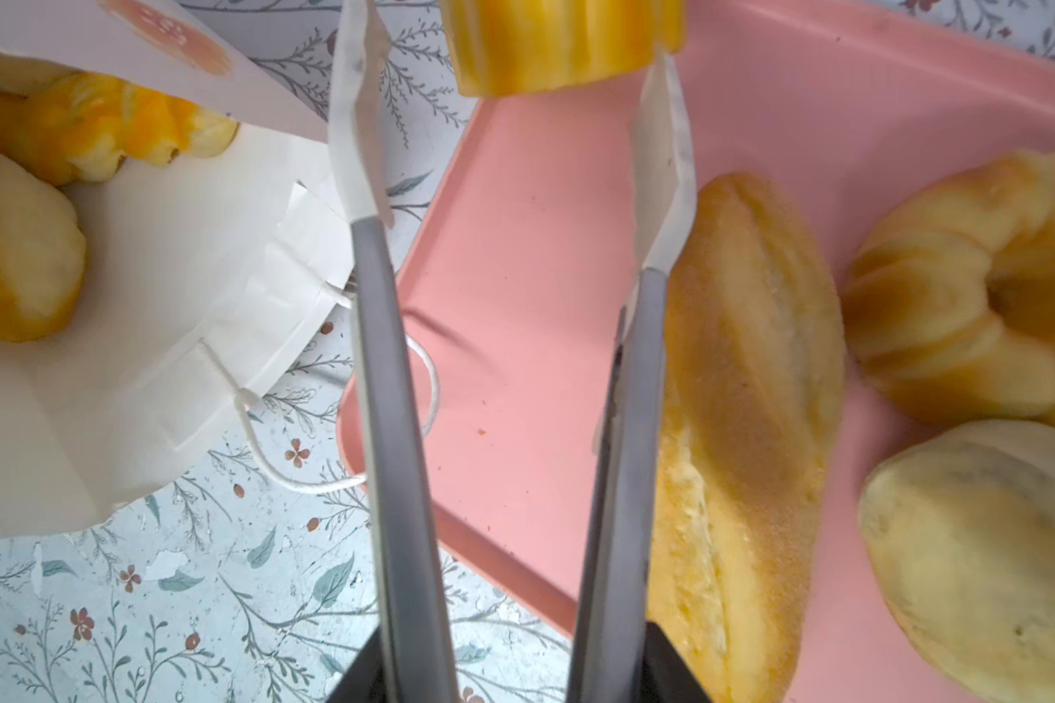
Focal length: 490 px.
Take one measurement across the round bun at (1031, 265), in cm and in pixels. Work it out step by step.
Real size ≈ 7.7 cm
Edge pixels: (1031, 152), (1031, 418)
Size in the image = 418 − 152 = 266 px
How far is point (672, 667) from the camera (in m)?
0.079
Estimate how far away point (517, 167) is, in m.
0.234
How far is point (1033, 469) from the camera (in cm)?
13.2
